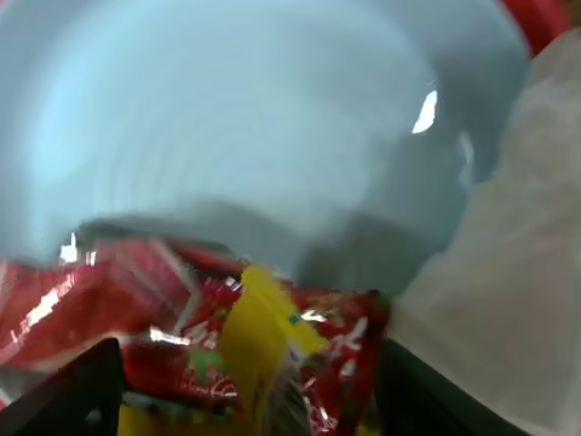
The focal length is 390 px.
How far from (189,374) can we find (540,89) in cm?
12.3

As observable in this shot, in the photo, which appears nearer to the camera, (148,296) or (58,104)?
(148,296)

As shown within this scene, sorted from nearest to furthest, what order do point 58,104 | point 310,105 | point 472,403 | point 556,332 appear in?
point 472,403 → point 556,332 → point 58,104 → point 310,105

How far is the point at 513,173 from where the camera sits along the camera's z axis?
113mm

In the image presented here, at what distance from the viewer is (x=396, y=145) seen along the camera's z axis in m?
0.144

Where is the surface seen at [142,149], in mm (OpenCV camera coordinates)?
(-48, -22, 123)

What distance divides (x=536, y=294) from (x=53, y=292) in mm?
112

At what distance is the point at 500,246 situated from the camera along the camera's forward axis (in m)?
0.105

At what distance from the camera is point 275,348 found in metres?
0.088

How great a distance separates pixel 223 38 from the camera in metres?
0.127

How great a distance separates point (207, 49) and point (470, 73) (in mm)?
88

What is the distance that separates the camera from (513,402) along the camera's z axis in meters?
0.092

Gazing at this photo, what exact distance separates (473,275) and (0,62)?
0.139m

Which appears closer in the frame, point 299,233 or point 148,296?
point 148,296

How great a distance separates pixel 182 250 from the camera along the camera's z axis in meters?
0.094

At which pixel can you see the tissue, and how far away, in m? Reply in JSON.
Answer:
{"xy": [519, 253], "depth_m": 0.101}

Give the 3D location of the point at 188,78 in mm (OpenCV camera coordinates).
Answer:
(-33, -45, 125)

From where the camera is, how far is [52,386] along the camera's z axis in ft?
0.211
